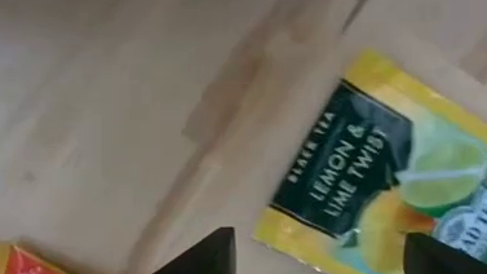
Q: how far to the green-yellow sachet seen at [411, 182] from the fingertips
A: About 3.9 cm
